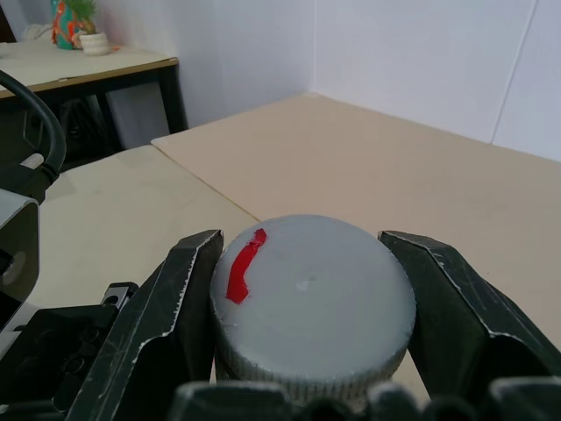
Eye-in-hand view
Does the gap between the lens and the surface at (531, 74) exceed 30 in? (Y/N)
N.
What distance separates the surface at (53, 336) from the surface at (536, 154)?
25.3 in.
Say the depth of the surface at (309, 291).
2.9 in.
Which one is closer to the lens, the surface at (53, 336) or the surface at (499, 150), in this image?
The surface at (53, 336).
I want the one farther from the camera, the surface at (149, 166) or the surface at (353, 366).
The surface at (149, 166).
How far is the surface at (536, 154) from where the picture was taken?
20.8 in.
